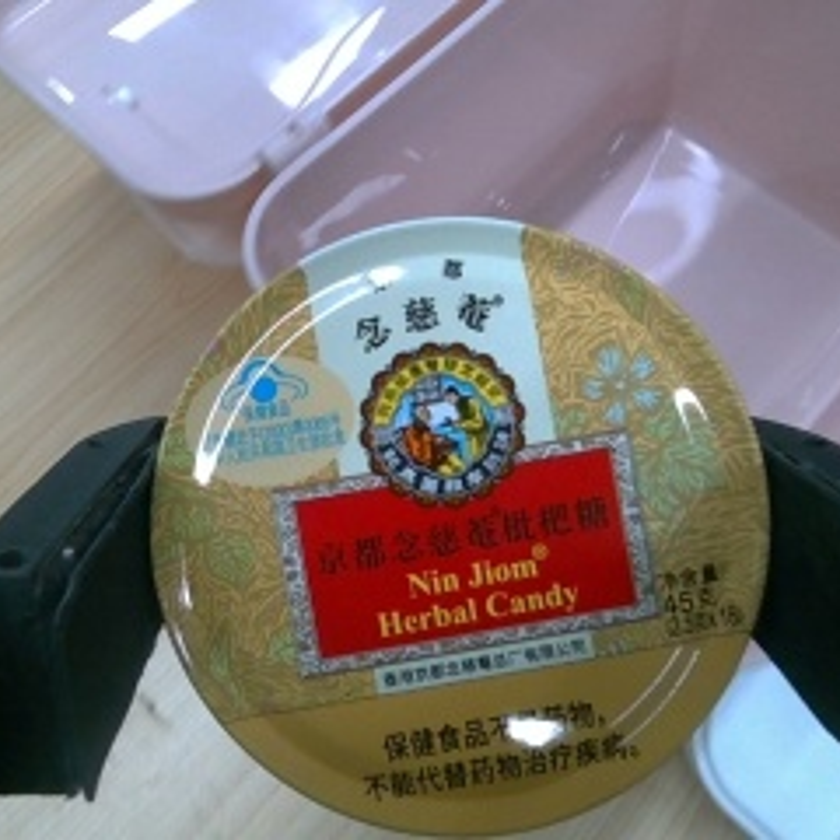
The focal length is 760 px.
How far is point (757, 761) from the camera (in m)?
0.255
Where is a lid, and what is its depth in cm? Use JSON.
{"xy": [463, 509], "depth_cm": 8.0}
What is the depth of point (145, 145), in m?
0.236
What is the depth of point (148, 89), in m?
0.255
